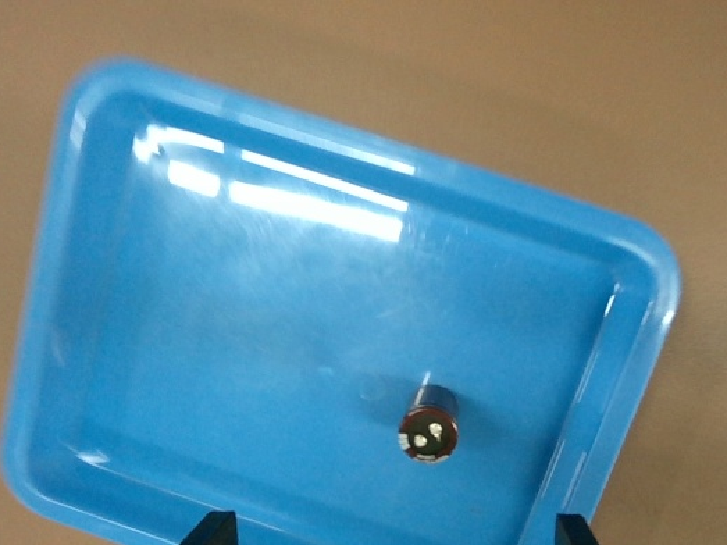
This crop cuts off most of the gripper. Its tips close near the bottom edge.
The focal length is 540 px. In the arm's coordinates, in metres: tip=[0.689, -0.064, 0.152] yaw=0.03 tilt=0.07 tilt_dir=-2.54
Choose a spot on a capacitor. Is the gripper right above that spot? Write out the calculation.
Capacitor: at (428, 424)
Spot straight below the gripper: (422, 438)
Error right in the picture ≈ 0.004 m
Error up in the picture ≈ 0.008 m
Picture right, in the arm's axes = (cos(yaw), sin(yaw)) = (cos(0.03), sin(0.03)) = (1.000, 0.030)
Picture up, in the arm's axes = (-sin(yaw), cos(yaw)) = (-0.030, 1.000)
Move = error right · picture right + error up · picture up = 0.004 · (1.000, 0.030) + 0.008 · (-0.030, 1.000) = (0.004, 0.008) m
New position = tip + move = (0.689, -0.064) + (0.004, 0.008) = (0.693, -0.056) m
Distance to move = √(0.004² + 0.008²) = 0.009 m
Lined up (within 0.02 m)? 0.009 < 0.02, so yes
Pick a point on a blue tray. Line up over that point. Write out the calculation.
Blue tray: at (92, 278)
Spot straight below the gripper: (422, 438)
Error right in the picture ≈ -0.193 m
Error up in the picture ≈ 0.082 m
Picture right, in the arm's axes = (cos(yaw), sin(yaw)) = (cos(0.03), sin(0.03)) = (1.000, 0.030)
Picture up, in the arm's axes = (-sin(yaw), cos(yaw)) = (-0.030, 1.000)
Move = error right · picture right + error up · picture up = -0.193 · (1.000, 0.030) + 0.082 · (-0.030, 1.000) = (-0.195, 0.076) m
New position = tip + move = (0.689, -0.064) + (-0.195, 0.076) = (0.494, 0.012) m
Distance to move = √((-0.195)² + 0.076²) = 0.209 m
Lined up to begin with (within 0.02 m)? 0.209 ≥ 0.02, so no
